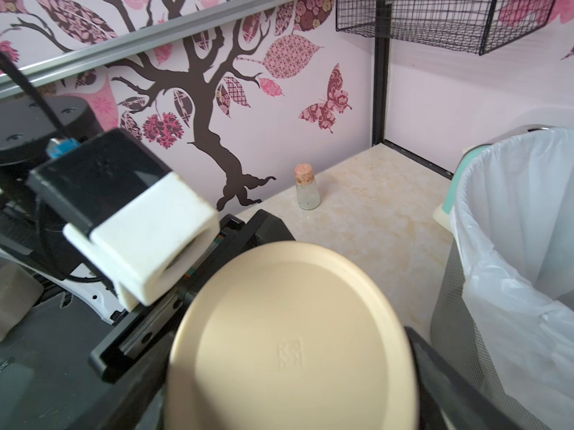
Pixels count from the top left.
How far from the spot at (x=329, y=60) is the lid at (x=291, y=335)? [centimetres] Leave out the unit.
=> 72.8
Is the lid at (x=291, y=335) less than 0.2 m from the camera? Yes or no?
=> yes
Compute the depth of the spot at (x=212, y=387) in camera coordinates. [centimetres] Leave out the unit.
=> 7.3
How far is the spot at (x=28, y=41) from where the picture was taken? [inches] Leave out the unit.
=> 16.2
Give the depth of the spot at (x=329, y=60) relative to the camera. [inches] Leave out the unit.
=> 25.6
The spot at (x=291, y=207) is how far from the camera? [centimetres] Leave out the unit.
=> 69.3
